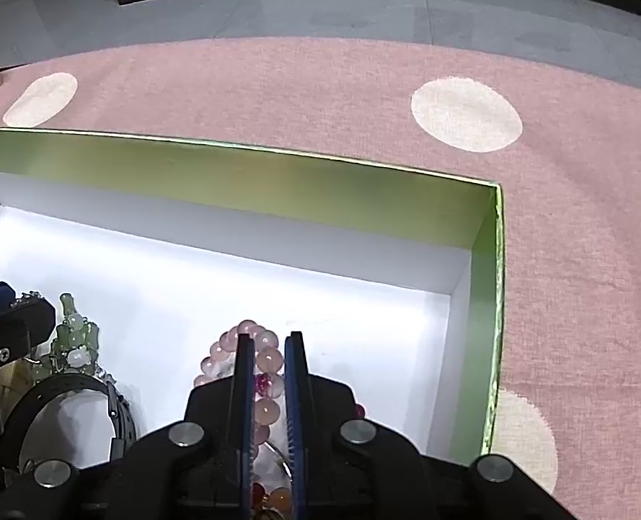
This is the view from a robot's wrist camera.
Input: whats closer to the camera the surface at (297,305) or the surface at (438,119)
1: the surface at (438,119) 2: the surface at (297,305)
Output: 2
Input: How far away does the surface at (60,60) sit from the point where this was shot?
1: 53 cm 2: 32 cm
Output: 2
Input: depth of the surface at (283,75)
1: 52 cm 2: 28 cm
Output: 2
Input: The surface at (379,182) nearer to the lens than the surface at (407,65)?
1: No 2: Yes
Output: 2
Input: How far from the camera would you say the surface at (332,250) is?
1: 18 cm 2: 11 cm
Output: 1
